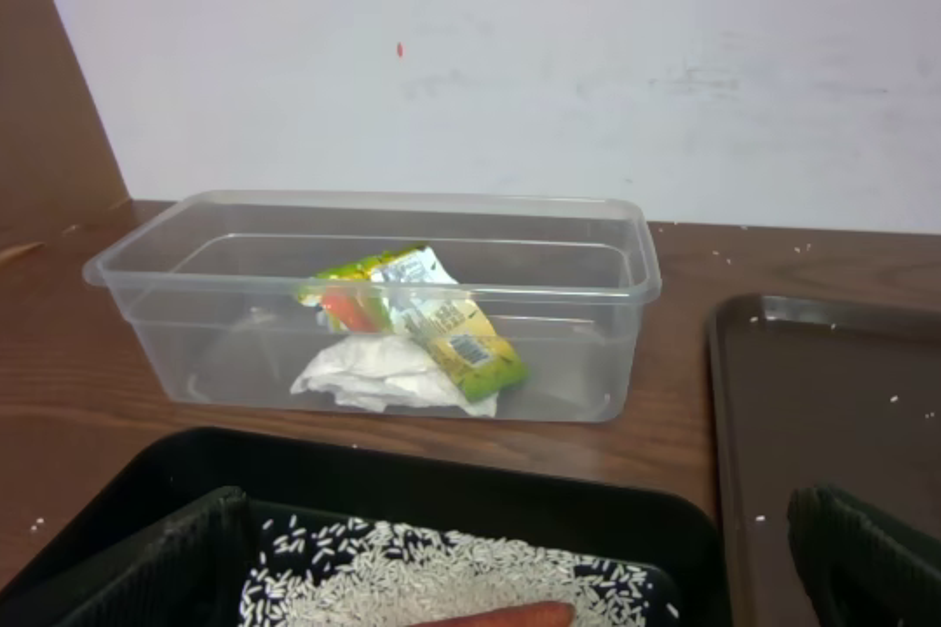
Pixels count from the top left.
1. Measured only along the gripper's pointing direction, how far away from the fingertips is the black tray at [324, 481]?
Approximately 14 cm
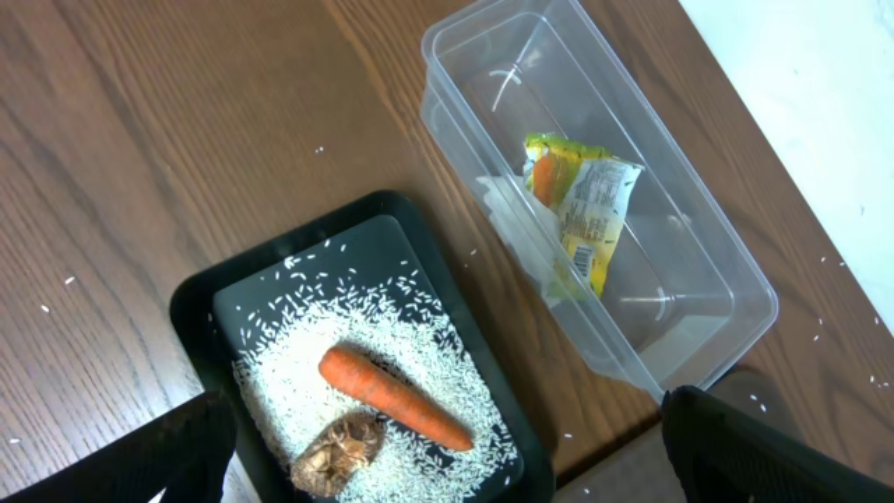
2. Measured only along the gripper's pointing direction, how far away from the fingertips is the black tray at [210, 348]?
Approximately 20 cm
